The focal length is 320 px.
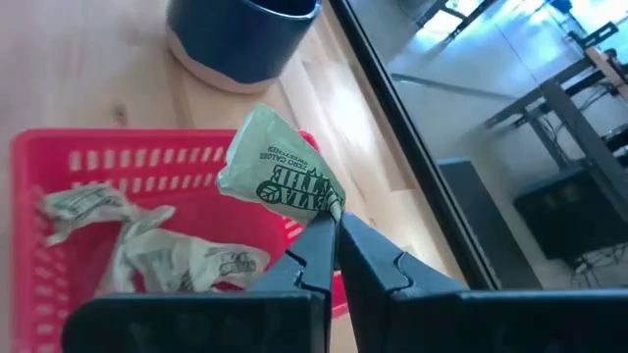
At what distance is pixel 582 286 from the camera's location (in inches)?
85.10

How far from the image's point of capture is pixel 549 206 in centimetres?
215.3

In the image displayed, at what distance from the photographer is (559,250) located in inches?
82.37

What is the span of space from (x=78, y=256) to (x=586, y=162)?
285.6 cm

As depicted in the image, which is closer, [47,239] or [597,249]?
[47,239]

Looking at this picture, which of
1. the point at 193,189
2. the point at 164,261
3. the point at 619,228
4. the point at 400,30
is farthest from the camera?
the point at 400,30

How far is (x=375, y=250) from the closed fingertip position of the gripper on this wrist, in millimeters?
34

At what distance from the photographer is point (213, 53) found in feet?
0.77

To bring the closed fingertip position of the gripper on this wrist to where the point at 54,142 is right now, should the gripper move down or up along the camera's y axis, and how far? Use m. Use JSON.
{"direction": "up", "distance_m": 0.032}

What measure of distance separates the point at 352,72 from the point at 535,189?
239.4cm

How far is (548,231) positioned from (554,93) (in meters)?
1.12

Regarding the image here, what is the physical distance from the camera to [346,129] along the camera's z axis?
330 millimetres

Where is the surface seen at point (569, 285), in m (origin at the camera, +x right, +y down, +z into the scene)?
(1.700, 0.733, 2.090)

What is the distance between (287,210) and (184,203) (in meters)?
0.12

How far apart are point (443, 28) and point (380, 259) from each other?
3.70 meters

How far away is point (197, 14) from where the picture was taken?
0.22m

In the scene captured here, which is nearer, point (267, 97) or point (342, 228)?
point (342, 228)

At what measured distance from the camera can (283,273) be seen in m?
0.07

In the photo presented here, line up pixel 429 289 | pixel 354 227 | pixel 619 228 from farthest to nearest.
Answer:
pixel 619 228
pixel 354 227
pixel 429 289

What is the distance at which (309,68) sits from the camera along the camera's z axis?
1.141 feet

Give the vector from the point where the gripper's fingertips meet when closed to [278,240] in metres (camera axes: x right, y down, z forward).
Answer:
(-0.035, 0.028, 0.116)

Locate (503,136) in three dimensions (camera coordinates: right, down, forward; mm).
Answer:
(1625, -325, 2697)

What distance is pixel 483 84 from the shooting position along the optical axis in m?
3.01

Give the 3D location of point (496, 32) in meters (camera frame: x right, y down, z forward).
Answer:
(2.265, -1.755, 3.907)

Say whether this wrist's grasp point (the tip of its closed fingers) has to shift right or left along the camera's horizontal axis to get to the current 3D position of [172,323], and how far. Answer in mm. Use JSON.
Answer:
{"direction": "left", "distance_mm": 26}

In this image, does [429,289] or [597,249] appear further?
[597,249]

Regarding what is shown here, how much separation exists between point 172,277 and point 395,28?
291.5cm
